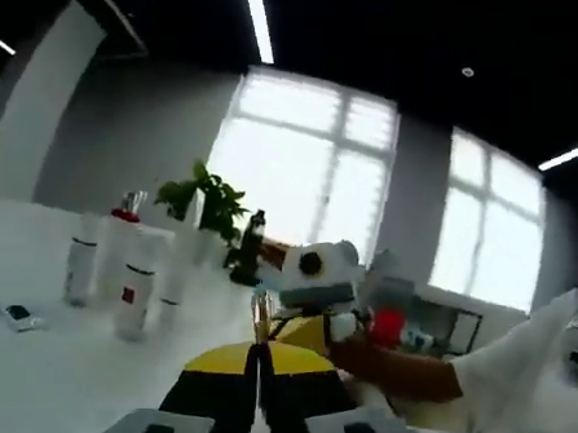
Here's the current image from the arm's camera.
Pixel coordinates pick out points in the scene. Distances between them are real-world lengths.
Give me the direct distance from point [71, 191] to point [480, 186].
The real-world distance between point [71, 191] and point [480, 186] is approximately 4.60 m.
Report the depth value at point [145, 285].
Relative to the camera, point [145, 285] sits at a depth of 0.25 m.
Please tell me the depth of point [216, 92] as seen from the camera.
Point [216, 92] is at a depth of 2.59 m.
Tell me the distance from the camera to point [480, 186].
The estimated depth of point [480, 186] from the camera is 2.51 m.
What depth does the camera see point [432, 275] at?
Point [432, 275] has a depth from the camera of 2.38 m.
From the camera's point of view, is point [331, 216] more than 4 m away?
No.
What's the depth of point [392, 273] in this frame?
The z-distance from the camera to point [392, 273] is 2.39 m.
